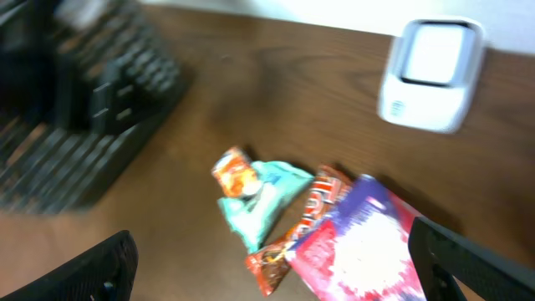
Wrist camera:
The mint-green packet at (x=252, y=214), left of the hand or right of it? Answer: Going by the photo, left.
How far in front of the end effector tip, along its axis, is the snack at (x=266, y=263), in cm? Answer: 16.6 cm along the approach axis.
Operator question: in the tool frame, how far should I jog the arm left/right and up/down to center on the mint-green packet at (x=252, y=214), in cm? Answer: The gripper should go 1.8 cm to the left and 14.7 cm down.
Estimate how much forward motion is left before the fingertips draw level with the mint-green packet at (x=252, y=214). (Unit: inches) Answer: The mint-green packet at (x=252, y=214) is 8.2 in ahead.
